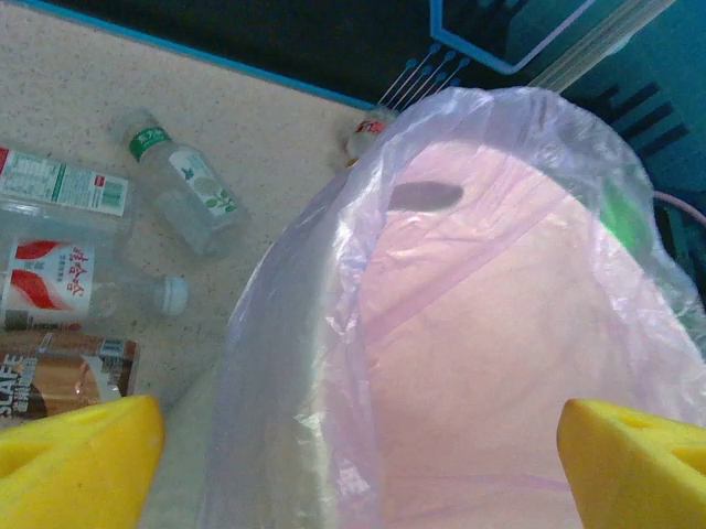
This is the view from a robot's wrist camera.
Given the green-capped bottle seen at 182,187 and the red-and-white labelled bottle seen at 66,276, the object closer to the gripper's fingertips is the red-and-white labelled bottle.
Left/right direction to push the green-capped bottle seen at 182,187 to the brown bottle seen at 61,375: left.
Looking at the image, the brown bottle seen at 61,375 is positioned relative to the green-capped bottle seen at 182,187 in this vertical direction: down.
